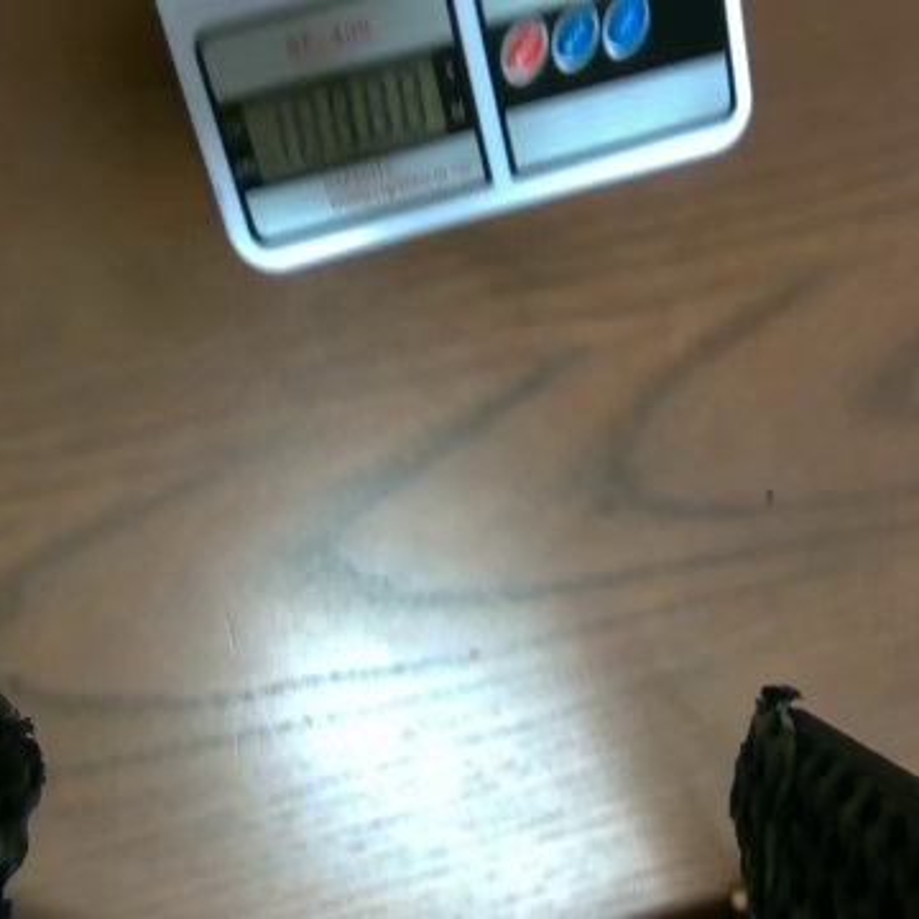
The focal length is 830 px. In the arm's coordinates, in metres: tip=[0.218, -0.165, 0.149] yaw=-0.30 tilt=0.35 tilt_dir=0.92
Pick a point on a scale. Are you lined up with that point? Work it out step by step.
Scale: at (402, 116)
Spot straight below the gripper: (324, 505)
Error right in the image ~ 0.019 m
Error up in the image ~ 0.107 m
Image right, in the arm's axes = (cos(yaw), sin(yaw)) = (cos(-0.30), sin(-0.30)) = (0.955, -0.296)
Image up, in the arm's axes = (-sin(yaw), cos(yaw)) = (0.296, 0.955)
Move = error right * image right + error up * image up = 0.019 * (0.955, -0.296) + 0.107 * (0.296, 0.955) = (0.050, 0.097) m
New position = tip + move = (0.218, -0.165) + (0.050, 0.097) = (0.268, -0.068) m
Length of the move = sqrt(0.050**2 + 0.097**2) = 0.109 m
Lined up (within 0.02 m)? 0.109 >= 0.02, so no
